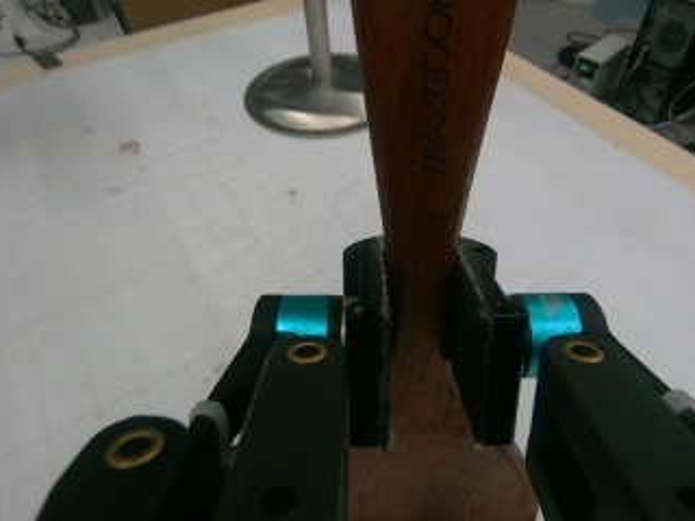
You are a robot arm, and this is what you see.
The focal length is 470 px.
Pixel <276, 31> or pixel <446, 426>: which one is nearer the camera? Of the two, pixel <276, 31> and pixel <446, 426>, the one nearest the camera is pixel <446, 426>.
Give the range difference of pixel <14, 224> relative to pixel <235, 276>. No need to be exact. The depth gap between pixel <235, 276> and the farther pixel <14, 224> is 5 centimeters.
So how far away from us is pixel <77, 226> in this picture? No need to be exact. Measured from the camera, pixel <77, 226> is 34 centimeters away.
Who's closer to the camera, pixel <259, 179> or pixel <446, 270>? Pixel <259, 179> and pixel <446, 270> differ in depth, and the closer of them is pixel <446, 270>.
For the log: distance between pixel <446, 426> and pixel <276, 31>? No need to be exact. Pixel <276, 31> lies at a distance from pixel <446, 426> of about 53 centimeters.
